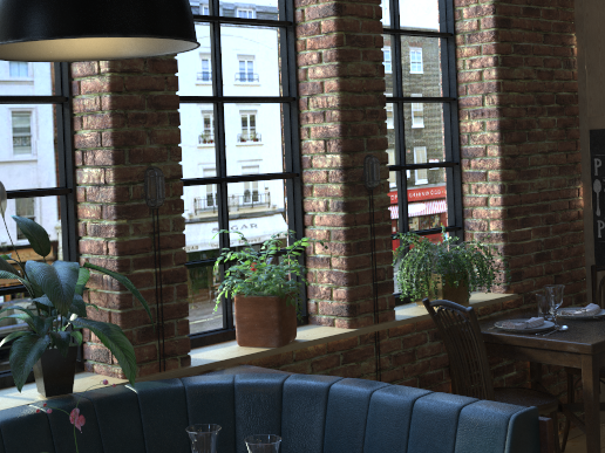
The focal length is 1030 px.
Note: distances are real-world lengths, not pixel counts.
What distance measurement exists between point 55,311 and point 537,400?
7.46 feet

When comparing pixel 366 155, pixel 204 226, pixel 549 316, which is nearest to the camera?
pixel 204 226

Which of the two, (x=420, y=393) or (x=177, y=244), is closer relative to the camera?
(x=420, y=393)

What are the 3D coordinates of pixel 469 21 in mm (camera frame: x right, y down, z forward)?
(869, -1073, 5425)

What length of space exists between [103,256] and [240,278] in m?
0.88

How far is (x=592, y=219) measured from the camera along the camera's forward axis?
5.94 meters

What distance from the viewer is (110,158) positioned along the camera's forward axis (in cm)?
363

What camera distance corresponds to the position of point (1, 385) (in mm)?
3591

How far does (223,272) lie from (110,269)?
80cm

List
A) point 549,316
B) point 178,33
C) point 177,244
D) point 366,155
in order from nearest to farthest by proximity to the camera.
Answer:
point 178,33 < point 177,244 < point 366,155 < point 549,316

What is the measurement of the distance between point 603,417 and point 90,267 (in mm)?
3602

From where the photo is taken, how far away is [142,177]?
12.2 feet

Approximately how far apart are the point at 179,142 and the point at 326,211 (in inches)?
38.4

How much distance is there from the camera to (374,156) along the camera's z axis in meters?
4.59

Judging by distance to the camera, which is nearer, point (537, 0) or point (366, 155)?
point (366, 155)

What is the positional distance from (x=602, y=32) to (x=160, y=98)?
3038mm

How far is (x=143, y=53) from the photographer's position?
2592 millimetres

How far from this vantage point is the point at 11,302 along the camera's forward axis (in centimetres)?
366

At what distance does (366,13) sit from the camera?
459 centimetres

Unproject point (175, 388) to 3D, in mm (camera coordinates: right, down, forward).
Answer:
(-435, 552, 3556)

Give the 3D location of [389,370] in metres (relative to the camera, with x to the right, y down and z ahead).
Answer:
(0.39, 0.65, 4.75)

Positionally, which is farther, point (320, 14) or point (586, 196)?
point (586, 196)

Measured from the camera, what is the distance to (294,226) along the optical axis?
185 inches
